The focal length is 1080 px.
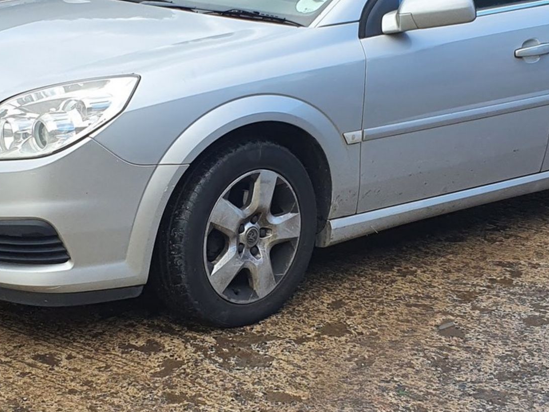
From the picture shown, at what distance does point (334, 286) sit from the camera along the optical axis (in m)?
4.40

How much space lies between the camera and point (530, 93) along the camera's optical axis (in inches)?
183

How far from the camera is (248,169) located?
375 centimetres

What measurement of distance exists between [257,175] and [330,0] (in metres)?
0.80

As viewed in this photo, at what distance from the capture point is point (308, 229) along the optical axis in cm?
401

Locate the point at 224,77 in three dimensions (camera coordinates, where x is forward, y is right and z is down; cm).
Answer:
(366, -17, -44)

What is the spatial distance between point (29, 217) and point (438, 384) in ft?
4.69

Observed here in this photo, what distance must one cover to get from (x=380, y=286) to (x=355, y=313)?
0.34 meters

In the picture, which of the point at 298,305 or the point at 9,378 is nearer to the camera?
the point at 9,378

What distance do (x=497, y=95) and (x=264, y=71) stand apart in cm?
122

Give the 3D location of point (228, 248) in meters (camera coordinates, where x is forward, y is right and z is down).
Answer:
(3.79, -0.16, 0.15)

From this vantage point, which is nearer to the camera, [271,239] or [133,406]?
[133,406]

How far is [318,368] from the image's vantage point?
3.63m

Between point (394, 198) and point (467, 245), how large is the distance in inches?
32.2

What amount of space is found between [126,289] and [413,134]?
4.40 feet

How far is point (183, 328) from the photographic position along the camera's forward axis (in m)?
3.87

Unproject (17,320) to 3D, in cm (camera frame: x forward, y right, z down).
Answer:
(386, -92, 41)

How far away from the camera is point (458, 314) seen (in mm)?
4165

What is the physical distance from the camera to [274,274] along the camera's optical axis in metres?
3.97

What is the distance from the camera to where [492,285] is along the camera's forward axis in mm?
4497
